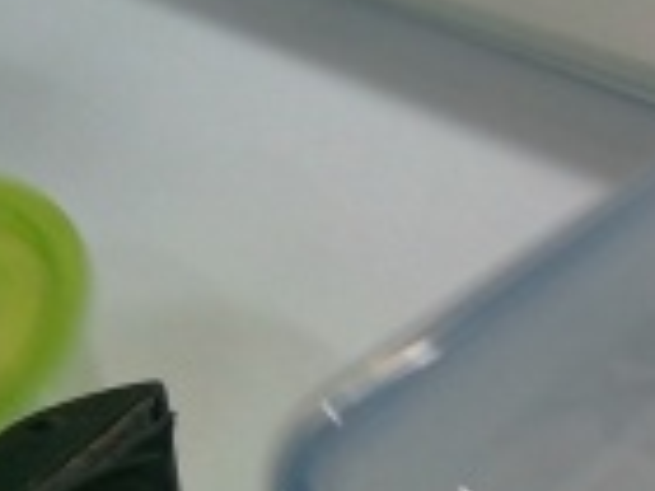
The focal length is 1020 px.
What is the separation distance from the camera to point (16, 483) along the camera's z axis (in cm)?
7.8

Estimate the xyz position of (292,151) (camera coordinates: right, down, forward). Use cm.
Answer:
(-0.9, -3.0, 34.8)

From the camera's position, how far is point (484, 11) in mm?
361

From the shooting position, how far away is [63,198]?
1.170ft

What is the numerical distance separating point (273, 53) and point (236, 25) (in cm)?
3.0

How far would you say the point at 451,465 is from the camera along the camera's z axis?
14.5 centimetres

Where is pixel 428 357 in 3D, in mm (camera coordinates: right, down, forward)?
(16, 18, 162)

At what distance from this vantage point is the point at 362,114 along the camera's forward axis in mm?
356

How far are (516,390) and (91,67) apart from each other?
0.987ft

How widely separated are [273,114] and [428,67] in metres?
0.06

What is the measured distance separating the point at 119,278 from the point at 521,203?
0.390ft

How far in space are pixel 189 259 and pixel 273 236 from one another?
0.082ft

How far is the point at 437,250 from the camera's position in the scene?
0.29 m

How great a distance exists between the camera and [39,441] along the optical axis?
0.277 feet

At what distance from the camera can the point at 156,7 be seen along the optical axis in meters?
0.45

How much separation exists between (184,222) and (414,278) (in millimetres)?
81

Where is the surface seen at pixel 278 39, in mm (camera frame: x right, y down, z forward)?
(-15, -76, 407)

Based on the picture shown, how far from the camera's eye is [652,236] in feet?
0.56
